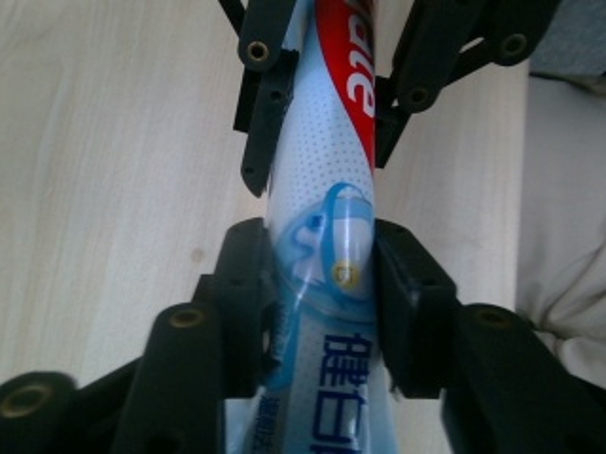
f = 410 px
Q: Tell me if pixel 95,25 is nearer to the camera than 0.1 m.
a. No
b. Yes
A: a.
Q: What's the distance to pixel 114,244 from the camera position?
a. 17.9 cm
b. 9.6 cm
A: a.
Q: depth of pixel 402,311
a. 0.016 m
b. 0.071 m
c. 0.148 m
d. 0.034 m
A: b.
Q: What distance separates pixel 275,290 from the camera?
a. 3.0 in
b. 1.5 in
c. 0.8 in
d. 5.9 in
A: a.
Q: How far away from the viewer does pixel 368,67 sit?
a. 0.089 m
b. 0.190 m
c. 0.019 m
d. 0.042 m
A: a.
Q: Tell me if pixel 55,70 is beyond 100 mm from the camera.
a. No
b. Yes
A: b.
